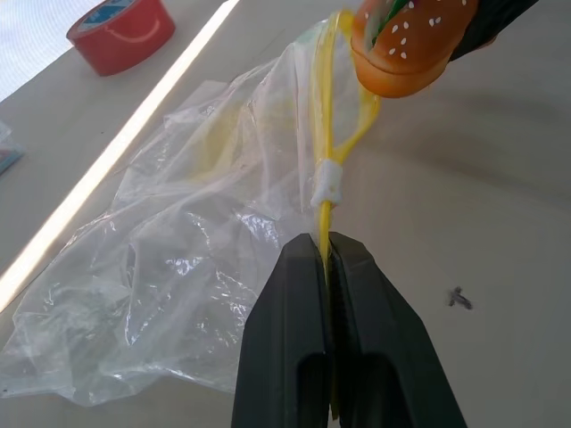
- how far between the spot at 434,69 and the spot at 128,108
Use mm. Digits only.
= 287
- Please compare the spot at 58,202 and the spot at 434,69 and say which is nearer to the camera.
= spot at 434,69
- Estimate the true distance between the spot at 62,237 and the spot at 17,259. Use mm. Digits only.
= 39
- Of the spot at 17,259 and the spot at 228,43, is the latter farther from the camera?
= yes
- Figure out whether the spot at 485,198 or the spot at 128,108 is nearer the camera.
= spot at 485,198
